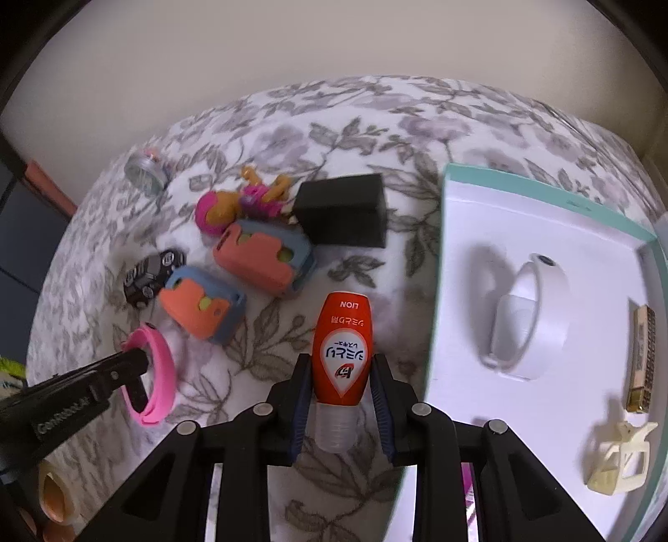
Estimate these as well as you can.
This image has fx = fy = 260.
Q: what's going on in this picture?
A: a black gripper is reaching over a table with a floral cloth, with its jaws around a small red and white bottle, and there are small toys and a white tray nearby.
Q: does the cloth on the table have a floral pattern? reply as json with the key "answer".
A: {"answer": "yes"}
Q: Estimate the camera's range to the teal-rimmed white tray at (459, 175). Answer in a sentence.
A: Looking through the camera, the teal-rimmed white tray at (459, 175) is about 14.3 cm away.
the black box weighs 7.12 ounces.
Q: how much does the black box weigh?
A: 7.12 ounces
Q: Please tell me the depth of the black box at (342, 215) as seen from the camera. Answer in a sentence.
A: The depth of the black box at (342, 215) is 13.6 cm.
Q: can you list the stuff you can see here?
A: a red and white bottle, a black box, a black toy car, some orange and blue toys, a pink ring, a white tray with a few small items in it, a floral cloth and a black gripper.
